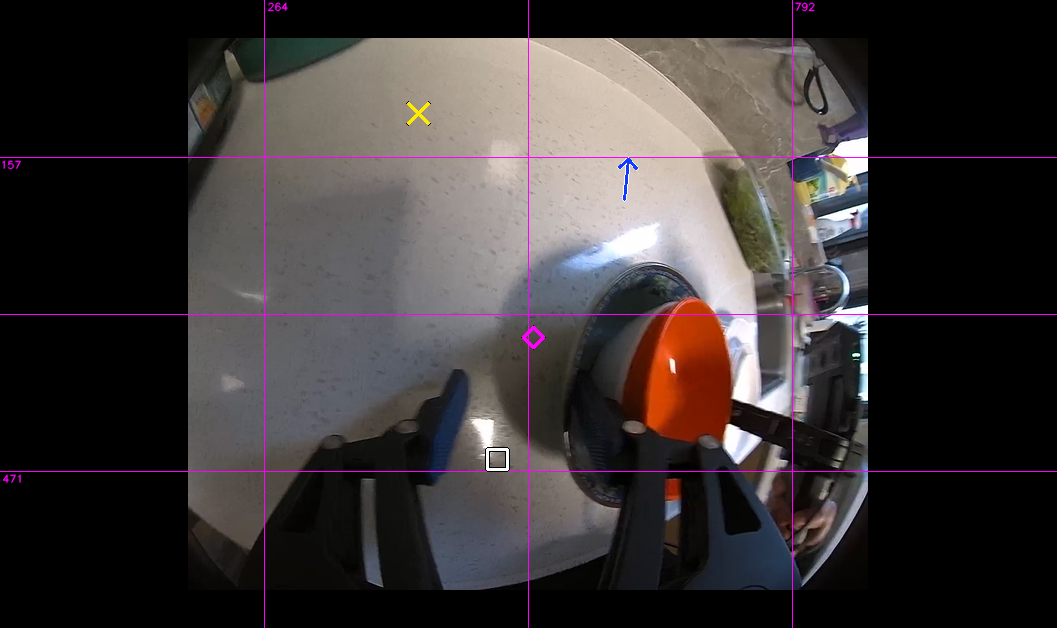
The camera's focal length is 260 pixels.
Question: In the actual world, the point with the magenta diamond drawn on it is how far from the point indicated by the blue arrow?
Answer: Approximately 19.8cm.

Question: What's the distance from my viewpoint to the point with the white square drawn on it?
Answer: Approximately 13.2cm.

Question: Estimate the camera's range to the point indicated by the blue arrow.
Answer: Approximately 20.9cm.

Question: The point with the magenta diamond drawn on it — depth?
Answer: Approximately 15.0cm.

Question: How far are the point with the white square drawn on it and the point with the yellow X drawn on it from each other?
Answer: Approximately 23.0cm.

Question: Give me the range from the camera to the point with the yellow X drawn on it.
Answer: Approximately 13.2cm.

